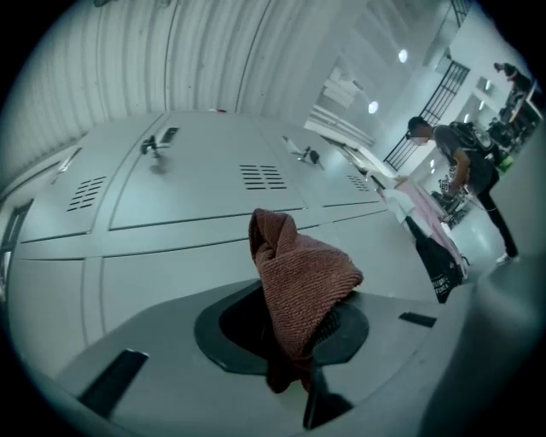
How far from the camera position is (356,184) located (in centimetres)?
30.8

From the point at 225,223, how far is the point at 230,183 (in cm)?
6.4

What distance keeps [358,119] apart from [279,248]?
19.063 ft

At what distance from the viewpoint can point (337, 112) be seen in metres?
3.226

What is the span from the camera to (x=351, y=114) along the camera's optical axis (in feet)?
10.921

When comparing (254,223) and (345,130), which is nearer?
(254,223)

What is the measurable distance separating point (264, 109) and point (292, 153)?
143.7 cm

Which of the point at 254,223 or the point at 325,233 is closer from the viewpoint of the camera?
the point at 254,223

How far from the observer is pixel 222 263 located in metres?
0.108

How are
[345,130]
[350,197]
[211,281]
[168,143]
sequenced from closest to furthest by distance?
[211,281]
[168,143]
[350,197]
[345,130]

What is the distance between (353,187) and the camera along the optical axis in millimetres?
293

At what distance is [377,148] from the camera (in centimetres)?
404.3

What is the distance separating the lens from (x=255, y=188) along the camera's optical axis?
7.01 inches

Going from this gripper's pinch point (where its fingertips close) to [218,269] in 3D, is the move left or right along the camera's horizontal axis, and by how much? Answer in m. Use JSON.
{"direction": "left", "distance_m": 0.057}

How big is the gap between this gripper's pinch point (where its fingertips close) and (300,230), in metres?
0.067

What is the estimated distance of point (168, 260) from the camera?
92 mm

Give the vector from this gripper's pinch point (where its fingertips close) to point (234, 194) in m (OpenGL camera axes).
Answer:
(-0.059, 0.084, -0.049)

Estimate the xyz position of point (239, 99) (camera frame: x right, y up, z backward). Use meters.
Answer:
(-0.362, 1.231, -1.034)

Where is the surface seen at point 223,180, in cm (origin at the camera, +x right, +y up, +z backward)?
(-6.9, 5.2, -16.8)

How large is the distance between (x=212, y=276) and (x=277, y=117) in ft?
5.758

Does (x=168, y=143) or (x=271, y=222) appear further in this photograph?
(x=168, y=143)

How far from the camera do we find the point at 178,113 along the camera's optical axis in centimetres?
27.2

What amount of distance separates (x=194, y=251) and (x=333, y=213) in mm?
197

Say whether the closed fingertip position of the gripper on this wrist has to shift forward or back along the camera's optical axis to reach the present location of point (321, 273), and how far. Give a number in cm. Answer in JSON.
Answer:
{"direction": "back", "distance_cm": 4.8}

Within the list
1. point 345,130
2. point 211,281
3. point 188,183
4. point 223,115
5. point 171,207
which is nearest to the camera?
point 211,281

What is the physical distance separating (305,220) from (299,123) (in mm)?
1561

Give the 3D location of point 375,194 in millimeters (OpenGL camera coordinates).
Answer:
(310, 72, -331)
